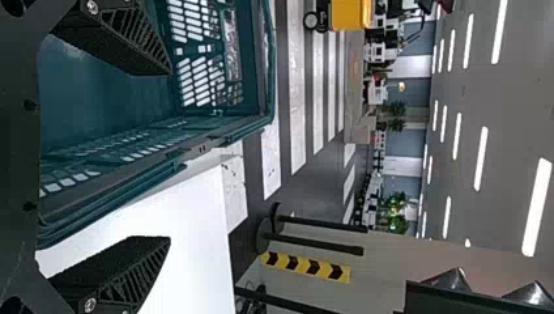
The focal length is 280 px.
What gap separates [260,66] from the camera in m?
0.348

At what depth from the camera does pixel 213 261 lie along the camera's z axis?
54.5 centimetres

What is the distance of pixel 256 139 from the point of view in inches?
92.64

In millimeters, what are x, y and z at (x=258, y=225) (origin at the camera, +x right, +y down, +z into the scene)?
(-167, 611, 2476)

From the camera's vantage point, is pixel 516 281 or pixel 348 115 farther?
pixel 348 115

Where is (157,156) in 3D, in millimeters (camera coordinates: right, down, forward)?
(-92, 1, 217)

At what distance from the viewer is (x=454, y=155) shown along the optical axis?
24.922ft

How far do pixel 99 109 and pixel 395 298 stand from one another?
2.446 metres

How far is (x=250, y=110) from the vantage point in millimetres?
370

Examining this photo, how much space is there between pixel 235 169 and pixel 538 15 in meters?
4.395

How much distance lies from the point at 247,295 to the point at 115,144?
5.425ft

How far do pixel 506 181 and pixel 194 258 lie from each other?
5129mm

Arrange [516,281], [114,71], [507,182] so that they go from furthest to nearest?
1. [507,182]
2. [516,281]
3. [114,71]

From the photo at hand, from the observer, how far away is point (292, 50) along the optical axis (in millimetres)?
2963

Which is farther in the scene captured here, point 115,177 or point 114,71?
point 114,71

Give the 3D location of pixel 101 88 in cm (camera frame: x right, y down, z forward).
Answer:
(-19.6, -7.5, 31.3)

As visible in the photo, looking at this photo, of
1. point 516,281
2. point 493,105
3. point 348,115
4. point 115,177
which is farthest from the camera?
point 348,115

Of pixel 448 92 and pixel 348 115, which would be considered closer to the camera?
pixel 348 115

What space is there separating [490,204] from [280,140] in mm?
4135

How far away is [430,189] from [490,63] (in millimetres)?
6514

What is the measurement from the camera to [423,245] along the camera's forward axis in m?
2.643

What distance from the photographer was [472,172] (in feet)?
19.319

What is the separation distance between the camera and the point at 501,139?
4486mm
